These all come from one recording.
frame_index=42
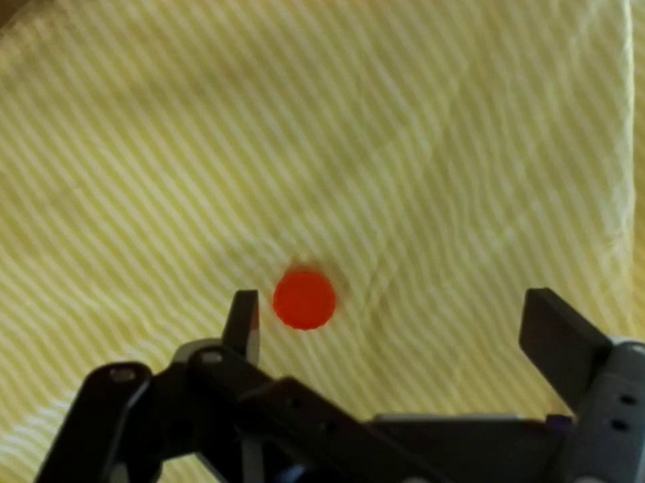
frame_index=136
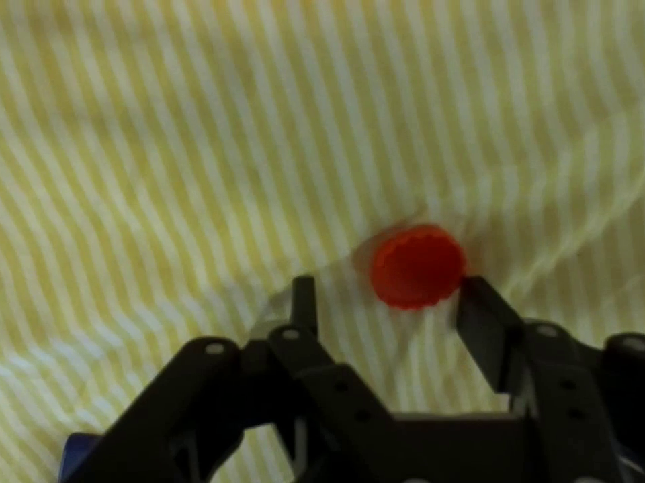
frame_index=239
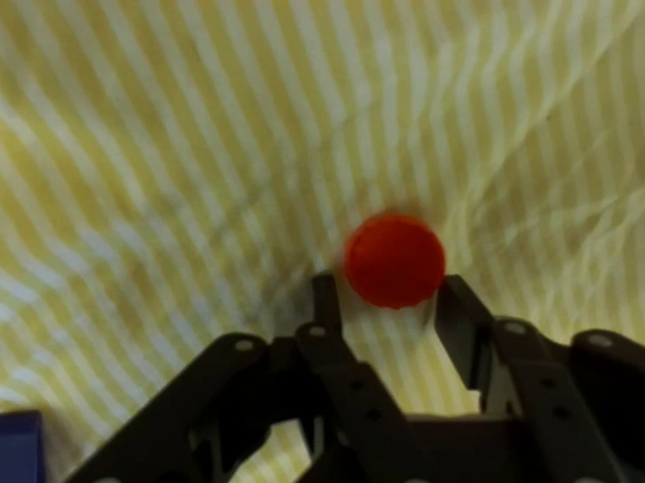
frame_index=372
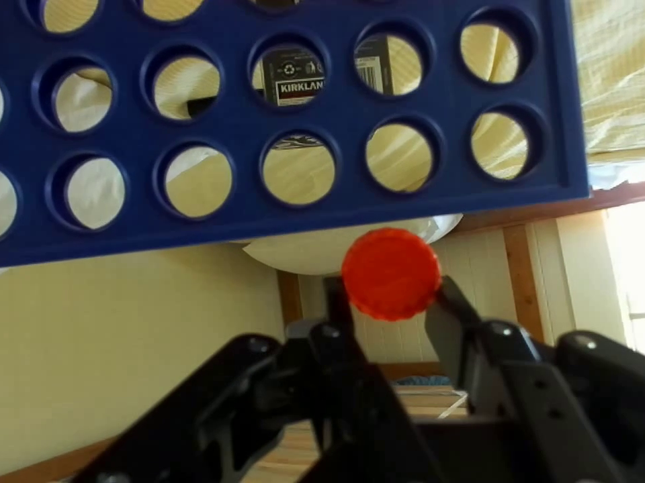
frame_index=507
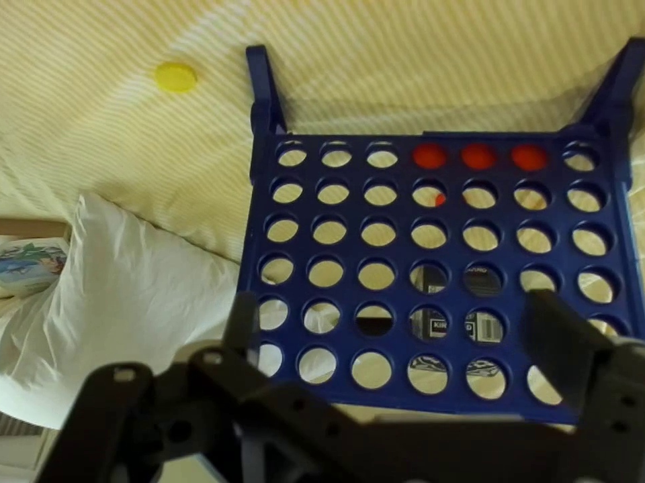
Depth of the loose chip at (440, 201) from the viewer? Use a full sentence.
The distance from the camera to the loose chip at (440, 201) comes out to 363 millimetres.
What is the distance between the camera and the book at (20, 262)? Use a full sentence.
The distance from the camera to the book at (20, 262) comes out to 666 millimetres.
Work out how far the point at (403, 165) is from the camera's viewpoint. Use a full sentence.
The point at (403, 165) lies at roughly 362 millimetres from the camera.
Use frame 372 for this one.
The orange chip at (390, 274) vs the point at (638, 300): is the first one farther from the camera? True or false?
False
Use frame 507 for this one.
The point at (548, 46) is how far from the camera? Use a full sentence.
The estimated depth of the point at (548, 46) from the camera is 340 millimetres.
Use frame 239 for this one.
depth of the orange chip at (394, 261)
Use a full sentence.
The depth of the orange chip at (394, 261) is 158 millimetres.
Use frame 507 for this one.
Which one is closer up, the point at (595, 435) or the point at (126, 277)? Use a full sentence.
Between the point at (595, 435) and the point at (126, 277), the one closer to the camera is the point at (595, 435).
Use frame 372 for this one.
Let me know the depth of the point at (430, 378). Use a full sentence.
The distance between the lens and the point at (430, 378) is 1762 millimetres.
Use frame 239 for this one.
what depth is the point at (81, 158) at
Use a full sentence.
Looking through the camera, the point at (81, 158) is about 121 millimetres away.
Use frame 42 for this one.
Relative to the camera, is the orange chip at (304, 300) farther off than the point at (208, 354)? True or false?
True
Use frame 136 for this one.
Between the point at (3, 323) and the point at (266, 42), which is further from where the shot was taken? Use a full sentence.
Of the two, the point at (266, 42) and the point at (3, 323), the farther is the point at (3, 323).
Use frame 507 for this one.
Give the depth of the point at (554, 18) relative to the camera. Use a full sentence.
The camera depth at the point at (554, 18) is 324 millimetres.
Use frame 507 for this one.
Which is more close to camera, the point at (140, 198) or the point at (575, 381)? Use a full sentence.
Measured from the camera, the closer of the point at (140, 198) and the point at (575, 381) is the point at (575, 381).
